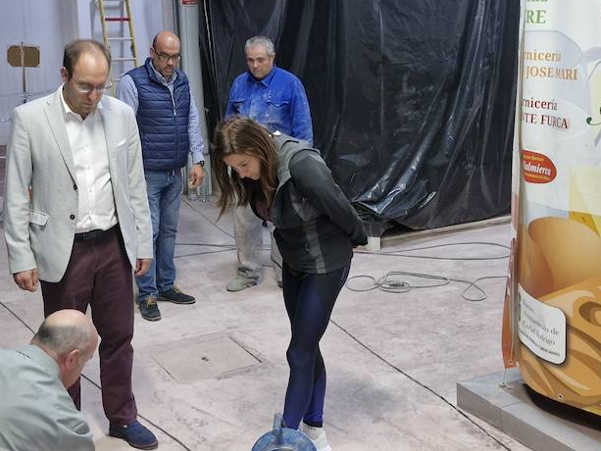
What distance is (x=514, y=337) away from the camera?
3.71 m

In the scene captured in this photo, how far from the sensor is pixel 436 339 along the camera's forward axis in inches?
179

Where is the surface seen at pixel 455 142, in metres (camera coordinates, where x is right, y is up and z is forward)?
(1.10, 0.59, 6.27)

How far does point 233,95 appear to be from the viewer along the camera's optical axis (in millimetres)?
5238

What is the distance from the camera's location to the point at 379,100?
5910mm

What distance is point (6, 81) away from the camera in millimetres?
11316

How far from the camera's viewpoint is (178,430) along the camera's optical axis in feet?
12.0

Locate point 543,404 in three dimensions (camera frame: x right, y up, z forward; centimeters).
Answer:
(98, -72, 364)

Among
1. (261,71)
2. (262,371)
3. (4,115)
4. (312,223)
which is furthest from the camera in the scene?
(4,115)

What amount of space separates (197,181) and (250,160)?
81.5 inches

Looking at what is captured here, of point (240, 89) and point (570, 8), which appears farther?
point (240, 89)

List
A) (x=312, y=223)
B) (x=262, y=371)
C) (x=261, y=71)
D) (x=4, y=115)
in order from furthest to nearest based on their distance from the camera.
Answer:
(x=4, y=115) → (x=261, y=71) → (x=262, y=371) → (x=312, y=223)

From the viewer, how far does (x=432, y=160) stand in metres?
6.22

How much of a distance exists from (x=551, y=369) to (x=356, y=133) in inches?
110

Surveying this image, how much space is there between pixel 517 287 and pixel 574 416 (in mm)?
538

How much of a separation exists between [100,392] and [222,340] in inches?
33.1

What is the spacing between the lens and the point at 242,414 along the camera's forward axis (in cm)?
380

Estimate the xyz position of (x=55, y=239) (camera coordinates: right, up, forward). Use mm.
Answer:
(-892, -49, 3222)

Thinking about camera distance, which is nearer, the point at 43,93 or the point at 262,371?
the point at 262,371

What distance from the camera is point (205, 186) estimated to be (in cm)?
782

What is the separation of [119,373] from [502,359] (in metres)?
1.86

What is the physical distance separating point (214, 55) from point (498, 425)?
4713 millimetres

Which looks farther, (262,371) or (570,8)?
(262,371)
